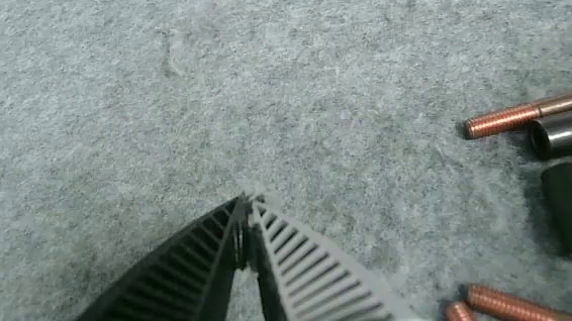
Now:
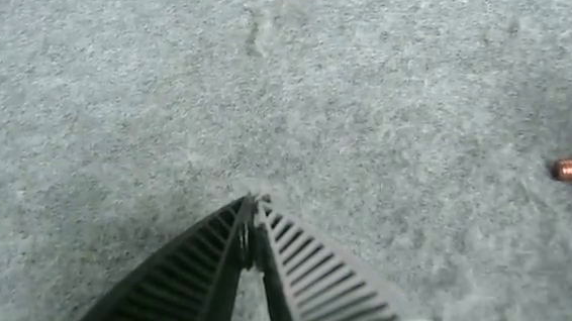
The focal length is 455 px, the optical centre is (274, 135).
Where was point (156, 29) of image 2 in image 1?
[72, 68]
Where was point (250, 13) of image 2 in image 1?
[163, 35]
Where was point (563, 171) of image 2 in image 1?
[471, 129]
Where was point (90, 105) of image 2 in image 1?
[15, 157]
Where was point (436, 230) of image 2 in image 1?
[364, 211]
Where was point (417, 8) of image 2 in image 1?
[321, 0]
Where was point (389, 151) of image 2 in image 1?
[312, 144]
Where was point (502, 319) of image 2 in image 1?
[436, 283]
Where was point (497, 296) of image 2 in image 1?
[428, 262]
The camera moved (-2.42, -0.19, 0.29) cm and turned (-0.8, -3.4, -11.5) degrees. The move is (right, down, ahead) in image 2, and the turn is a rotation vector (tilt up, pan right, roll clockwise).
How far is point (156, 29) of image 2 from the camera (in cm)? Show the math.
Same point in image 1: (72, 68)
Lens distortion: small
Without the rotation = (72, 68) rotated by (0.8, 3.4, 11.5) degrees = (120, 28)
Shift in x = 120 − 156 = -36 px
Pixels from centre = 120 − 274 = -154 px
Depth = (focal length × move right − pixels from centre × move ahead) ÷ shift = (455 × (-2.42) − (-154) × 0.29) ÷ (-36) = (-1101.1 − (-44.66)) ÷ (-36) = -1056.44 ÷ (-36) = 29.3 cm
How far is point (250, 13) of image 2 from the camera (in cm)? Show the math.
Same point in image 1: (163, 35)
Lens distortion: small
Without the rotation = (163, 35) rotated by (0.8, 3.4, 11.5) degrees = (213, 12)
Shift in x = 213 − 250 = -37 px
Pixels from centre = 213 − 274 = -61 px
Depth = (focal length × move right − pixels from centre × move ahead) ÷ shift = (455 × (-2.42) − (-61) × 0.29) ÷ (-37) = (-1101.1 − (-17.69)) ÷ (-37) = -1083.41 ÷ (-37) = 29.3 cm
